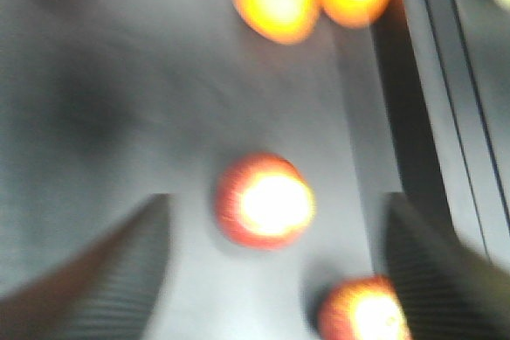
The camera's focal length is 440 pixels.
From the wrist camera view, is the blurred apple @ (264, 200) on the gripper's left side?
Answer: Yes
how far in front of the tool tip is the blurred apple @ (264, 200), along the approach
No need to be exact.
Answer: Around 18 cm
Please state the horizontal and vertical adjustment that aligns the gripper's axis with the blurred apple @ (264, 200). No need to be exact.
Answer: Left 1 cm, then down 10 cm
